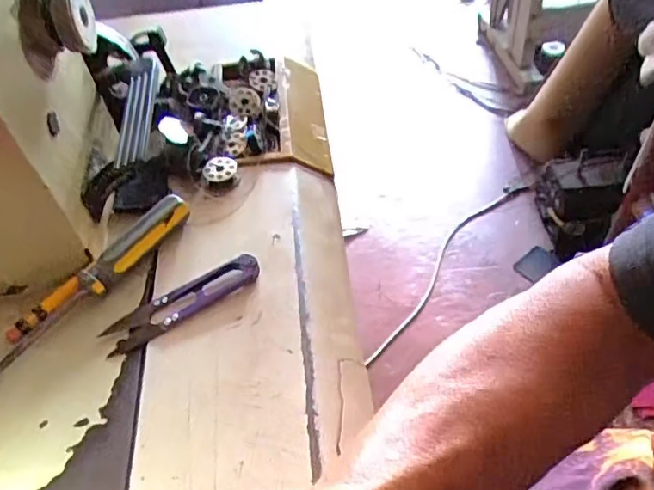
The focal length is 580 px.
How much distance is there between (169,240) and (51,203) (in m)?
0.077

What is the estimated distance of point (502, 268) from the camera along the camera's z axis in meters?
1.351

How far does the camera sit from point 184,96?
489 mm

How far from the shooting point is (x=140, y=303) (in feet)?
1.214

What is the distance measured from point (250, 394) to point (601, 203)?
119.1cm

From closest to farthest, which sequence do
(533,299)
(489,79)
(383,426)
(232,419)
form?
1. (383,426)
2. (533,299)
3. (232,419)
4. (489,79)

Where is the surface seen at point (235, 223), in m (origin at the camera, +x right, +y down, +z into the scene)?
(-0.064, -0.015, 0.407)

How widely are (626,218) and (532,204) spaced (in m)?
0.402

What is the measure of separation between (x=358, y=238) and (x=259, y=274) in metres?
1.047

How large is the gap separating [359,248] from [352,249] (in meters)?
0.018

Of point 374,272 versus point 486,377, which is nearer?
point 486,377

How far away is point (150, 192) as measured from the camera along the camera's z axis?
0.429 metres

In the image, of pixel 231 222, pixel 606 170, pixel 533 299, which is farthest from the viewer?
pixel 606 170

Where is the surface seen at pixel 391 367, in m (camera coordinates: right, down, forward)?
(0.127, 0.243, 1.161)

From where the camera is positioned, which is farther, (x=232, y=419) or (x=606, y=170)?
(x=606, y=170)

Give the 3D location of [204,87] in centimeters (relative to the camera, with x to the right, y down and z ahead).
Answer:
(-10.6, -13.6, 50.4)

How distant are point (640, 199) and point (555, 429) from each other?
86.9 centimetres

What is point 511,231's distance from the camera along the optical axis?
138.4 centimetres

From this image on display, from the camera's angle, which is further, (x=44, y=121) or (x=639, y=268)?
(x=44, y=121)

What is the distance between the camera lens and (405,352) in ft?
3.894

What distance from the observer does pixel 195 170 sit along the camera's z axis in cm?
43.4

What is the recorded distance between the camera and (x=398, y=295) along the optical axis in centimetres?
129.9

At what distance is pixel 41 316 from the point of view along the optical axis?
0.361m
